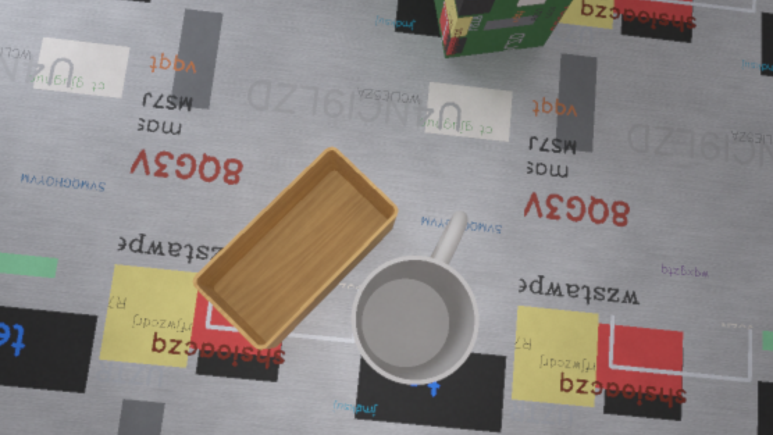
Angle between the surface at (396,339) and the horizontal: 0°
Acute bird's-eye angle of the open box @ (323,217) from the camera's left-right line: 46°
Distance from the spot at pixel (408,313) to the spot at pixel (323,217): 8.9 cm
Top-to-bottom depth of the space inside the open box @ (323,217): 5.1 cm
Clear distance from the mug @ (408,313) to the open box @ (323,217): 1.5 cm
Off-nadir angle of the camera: 11°
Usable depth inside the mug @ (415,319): 7.4 cm
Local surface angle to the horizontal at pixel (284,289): 0°
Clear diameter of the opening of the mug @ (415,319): 6.9 cm
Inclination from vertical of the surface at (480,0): 0°
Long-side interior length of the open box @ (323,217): 11.8 cm
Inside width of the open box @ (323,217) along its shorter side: 5.7 cm
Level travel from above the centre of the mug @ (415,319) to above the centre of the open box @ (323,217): 8.4 cm
